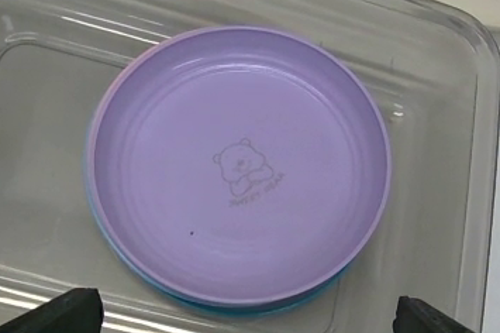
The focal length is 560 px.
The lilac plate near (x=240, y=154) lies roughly 25 centimetres from the fingertips.
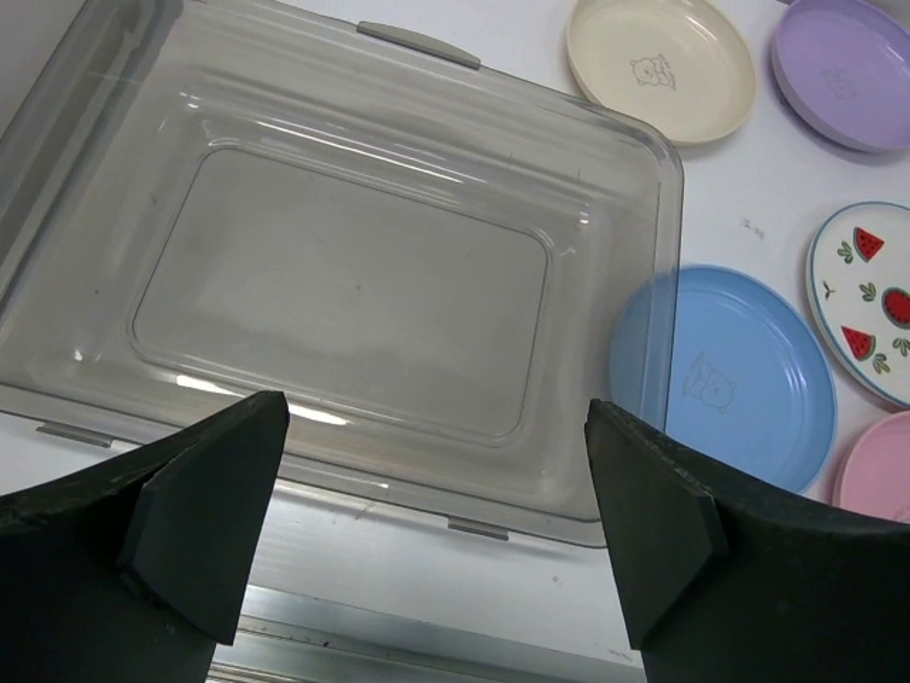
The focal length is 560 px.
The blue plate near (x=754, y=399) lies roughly 40 centimetres from the fingertips.
